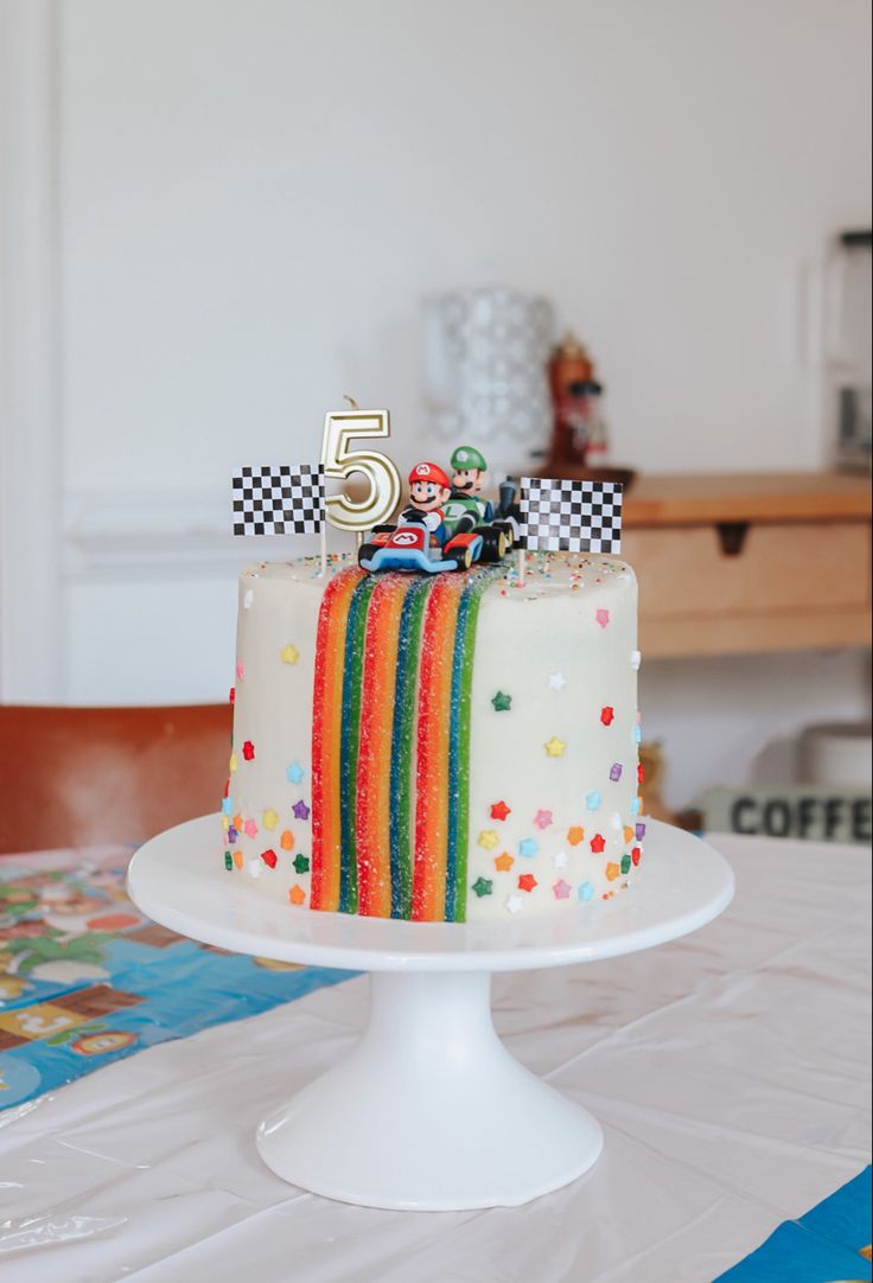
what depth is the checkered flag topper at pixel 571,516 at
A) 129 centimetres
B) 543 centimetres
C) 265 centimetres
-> A
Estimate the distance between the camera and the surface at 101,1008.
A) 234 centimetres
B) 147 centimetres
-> B
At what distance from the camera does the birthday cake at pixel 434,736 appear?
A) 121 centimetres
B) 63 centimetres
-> A
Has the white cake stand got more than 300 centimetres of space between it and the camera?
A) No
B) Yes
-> A
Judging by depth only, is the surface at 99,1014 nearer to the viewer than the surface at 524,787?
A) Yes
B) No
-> B
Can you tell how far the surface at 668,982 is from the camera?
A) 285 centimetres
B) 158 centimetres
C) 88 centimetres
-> B
